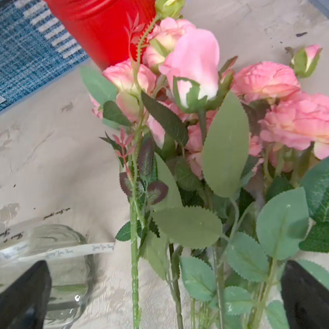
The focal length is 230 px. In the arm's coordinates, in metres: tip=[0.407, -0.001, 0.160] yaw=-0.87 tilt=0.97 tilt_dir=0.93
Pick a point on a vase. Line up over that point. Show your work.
Vase: pixel (49, 292)
Spot straight below the gripper: (213, 275)
Offset right in the picture ≈ -0.053 m
Offset up in the picture ≈ -0.007 m
Picture right, in the arm's axes = (cos(yaw), sin(yaw)) = (cos(-0.87), sin(-0.87)) = (0.645, -0.764)
Picture up, in the arm's axes = (-sin(yaw), cos(yaw)) = (0.764, 0.645)
Move = offset right · picture right + offset up · picture up = -0.053 · (0.645, -0.764) + (-0.007) · (0.764, 0.645) = (-0.040, 0.036) m
Goal = tip + move = (0.407, -0.001) + (-0.040, 0.036) = (0.367, 0.035) m
Length of the move = √((-0.040)² + 0.036²) = 0.054 m
Lined up already (within 0.02 m)? 0.054 ≥ 0.02, so no
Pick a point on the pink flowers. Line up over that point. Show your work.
Pink flowers: pixel (203, 65)
Spot straight below the gripper: (213, 275)
Offset right in the picture ≈ 0.012 m (measured in the arm's xy plane; from this camera angle, the point appears left of the landing spot)
Offset up in the picture ≈ 0.140 m
Picture right, in the arm's axes = (cos(yaw), sin(yaw)) = (cos(-0.87), sin(-0.87)) = (0.645, -0.764)
Picture up, in the arm's axes = (-sin(yaw), cos(yaw)) = (0.764, 0.645)
Move = offset right · picture right + offset up · picture up = 0.012 · (0.645, -0.764) + 0.140 · (0.764, 0.645) = (0.115, 0.081) m
Goal = tip + move = (0.407, -0.001) + (0.115, 0.081) = (0.522, 0.080) m
Length of the move = √(0.115² + 0.081²) = 0.141 m
Lined up already (within 0.02 m)? 0.141 ≥ 0.02, so no
